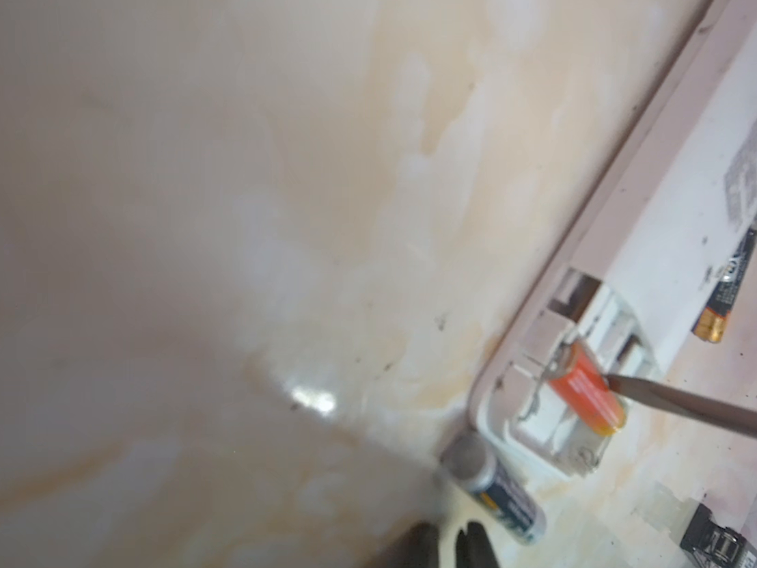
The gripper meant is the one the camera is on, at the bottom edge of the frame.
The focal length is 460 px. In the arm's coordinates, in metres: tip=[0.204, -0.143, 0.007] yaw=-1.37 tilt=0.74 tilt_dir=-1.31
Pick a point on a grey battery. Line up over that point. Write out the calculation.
Grey battery: pixel (470, 460)
Where the gripper would land: (427, 537)
Offset right in the image ≈ 0.007 m
Offset up in the image ≈ 0.020 m
Image right, in the arm's axes = (cos(yaw), sin(yaw)) = (cos(-1.37), sin(-1.37)) = (0.199, -0.980)
Image up, in the arm's axes = (-sin(yaw), cos(yaw)) = (0.980, 0.199)
Move = offset right * image right + offset up * image up = 0.007 * (0.199, -0.980) + 0.020 * (0.980, 0.199) = (0.021, -0.003) m
Target = tip + move = (0.204, -0.143) + (0.021, -0.003) = (0.225, -0.146) m
Distance to move = sqrt(0.021^2 + (-0.003)^2) = 0.021 m
Lined up to begin with (within 0.02 m)? 0.021 >= 0.02, so no
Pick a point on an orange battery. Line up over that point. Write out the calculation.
Orange battery: pixel (574, 380)
Where the gripper would land: (427, 537)
Offset right in the image ≈ 0.028 m
Offset up in the image ≈ 0.032 m
Image right, in the arm's axes = (cos(yaw), sin(yaw)) = (cos(-1.37), sin(-1.37)) = (0.199, -0.980)
Image up, in the arm's axes = (-sin(yaw), cos(yaw)) = (0.980, 0.199)
Move = offset right * image right + offset up * image up = 0.028 * (0.199, -0.980) + 0.032 * (0.980, 0.199) = (0.037, -0.021) m
Target = tip + move = (0.204, -0.143) + (0.037, -0.021) = (0.241, -0.164) m
Distance to move = sqrt(0.037^2 + (-0.021)^2) = 0.043 m
Lined up to begin with (within 0.02 m)? 0.043 >= 0.02, so no
